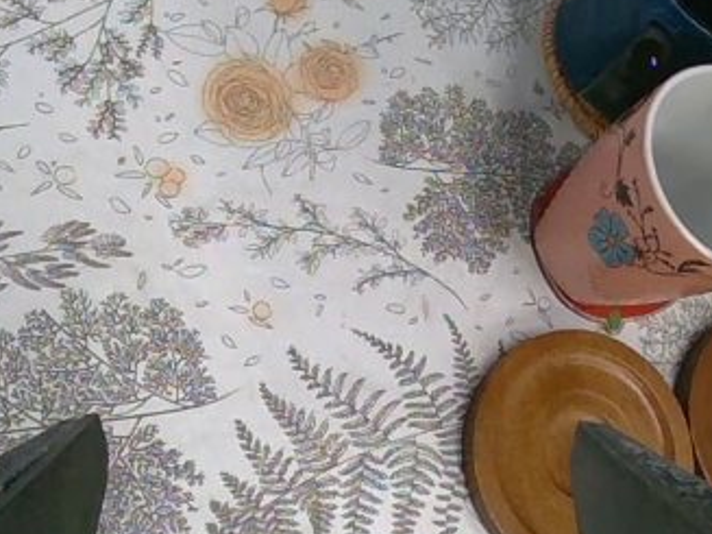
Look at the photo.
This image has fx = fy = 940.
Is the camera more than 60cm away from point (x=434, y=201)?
Nope.
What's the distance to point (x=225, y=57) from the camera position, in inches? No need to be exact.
16in.
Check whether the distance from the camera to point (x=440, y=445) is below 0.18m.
Nope.
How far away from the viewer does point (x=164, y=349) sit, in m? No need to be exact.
0.37m.
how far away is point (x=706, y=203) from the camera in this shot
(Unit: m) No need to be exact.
0.40m.
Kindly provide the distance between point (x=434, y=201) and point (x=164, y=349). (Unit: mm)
139mm.
